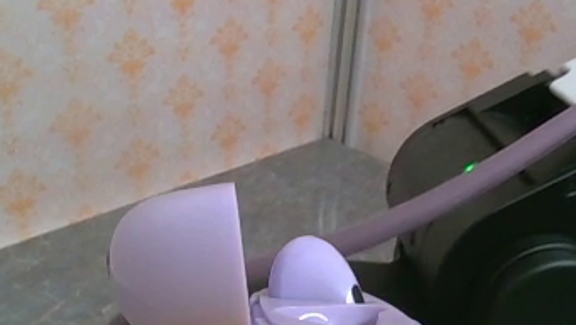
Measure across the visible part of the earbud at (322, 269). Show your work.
Real size: about 1.2 cm
Edges: (272, 269), (350, 269)
Size in pixels = 350 - 272 = 78 px
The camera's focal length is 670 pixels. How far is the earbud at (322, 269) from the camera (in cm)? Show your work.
Distance = focal length * real size / size in pixels = 670 * 1.2 / 78 = 10.3 cm
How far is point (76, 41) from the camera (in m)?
0.669
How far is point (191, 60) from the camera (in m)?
0.789
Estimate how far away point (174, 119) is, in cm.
80.1
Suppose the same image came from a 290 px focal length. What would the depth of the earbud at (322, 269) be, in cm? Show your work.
Distance = focal length * real size / size in pixels = 290 * 1.2 / 78 = 4.5 cm
